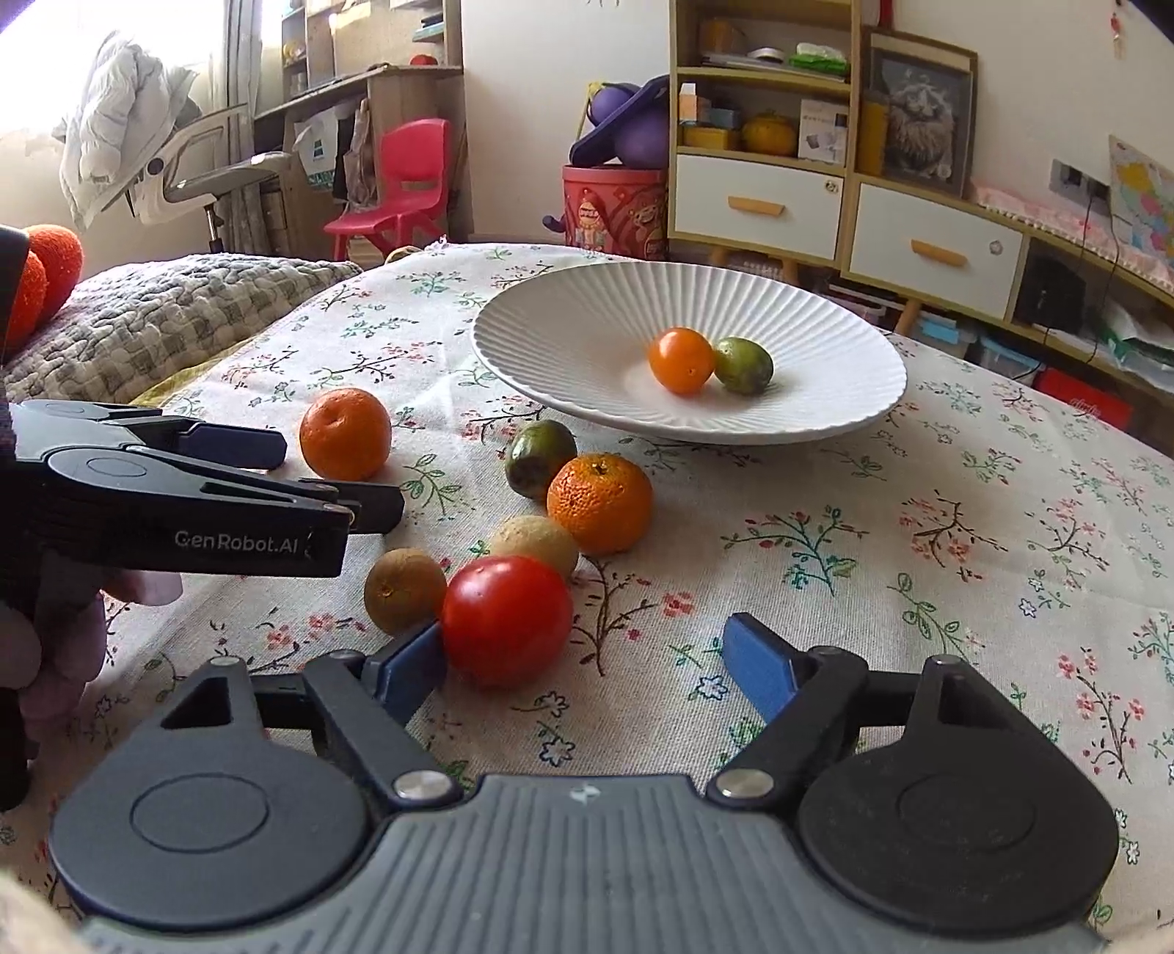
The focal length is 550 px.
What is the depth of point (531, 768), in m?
0.13
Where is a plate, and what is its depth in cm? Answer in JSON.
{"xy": [569, 336], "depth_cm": 28.0}
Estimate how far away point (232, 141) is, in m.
1.35
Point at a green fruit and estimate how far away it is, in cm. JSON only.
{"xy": [540, 448], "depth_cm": 20.0}
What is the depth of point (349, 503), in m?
0.17
